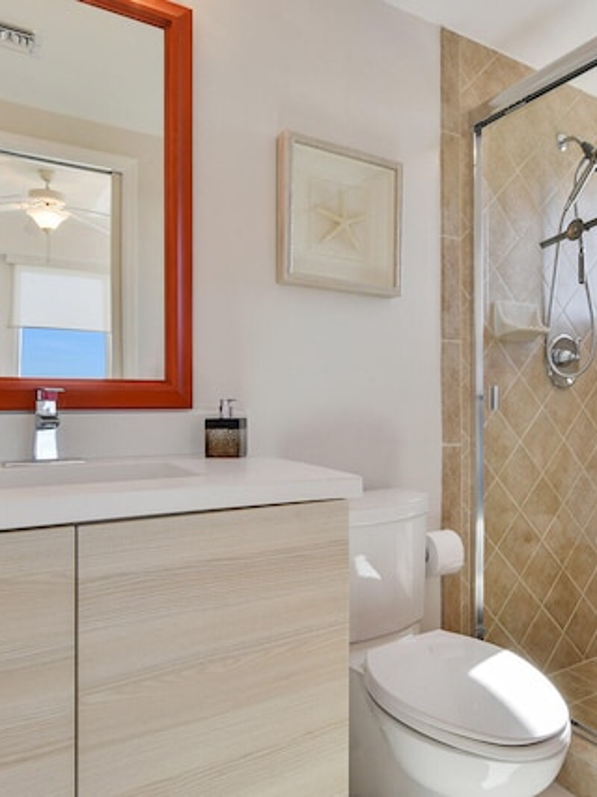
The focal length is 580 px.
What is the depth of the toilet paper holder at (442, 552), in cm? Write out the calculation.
Edges: (444, 529), (444, 576)
Physical span ≈ 12.6 cm
Apparent span = 576 - 529 = 47 px
Distance = focal length · physical span / apparent span = 580 · 12.6 / 47 = 155.5 cm
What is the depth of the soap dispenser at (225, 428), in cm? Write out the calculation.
Edges: (225, 398), (225, 457)
Physical span ≈ 13.6 cm
Apparent span = 457 - 398 = 59 px
Distance = focal length · physical span / apparent span = 580 · 13.6 / 59 = 133.7 cm
